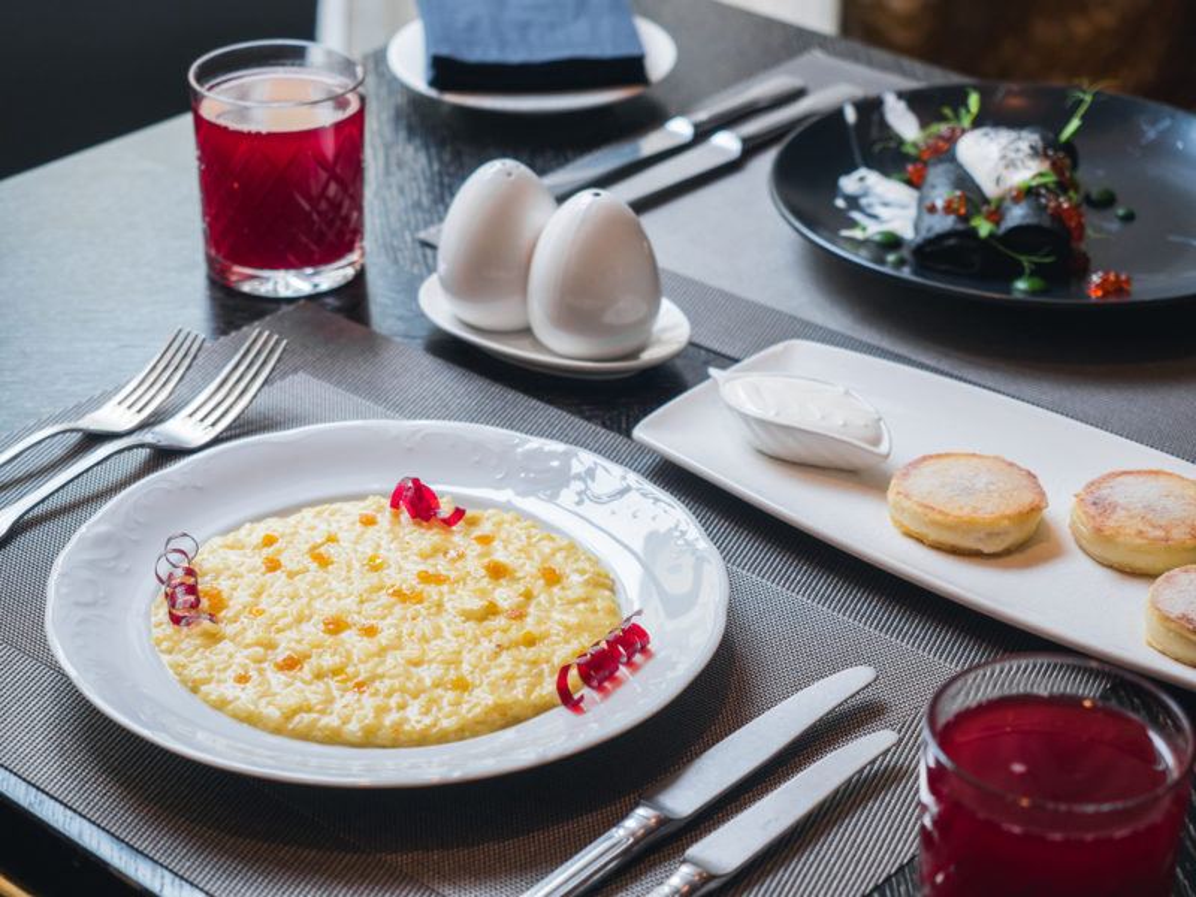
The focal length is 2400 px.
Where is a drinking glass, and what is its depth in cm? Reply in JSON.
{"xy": [278, 166], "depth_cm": 103.4}
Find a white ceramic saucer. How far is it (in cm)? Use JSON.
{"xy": [529, 102], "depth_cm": 122.3}
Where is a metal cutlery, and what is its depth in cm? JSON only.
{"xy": [658, 141], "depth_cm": 119.6}
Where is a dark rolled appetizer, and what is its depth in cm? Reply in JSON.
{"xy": [981, 198], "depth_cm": 108.8}
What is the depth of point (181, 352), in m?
0.997
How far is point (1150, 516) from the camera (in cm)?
87.6
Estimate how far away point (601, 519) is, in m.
0.885
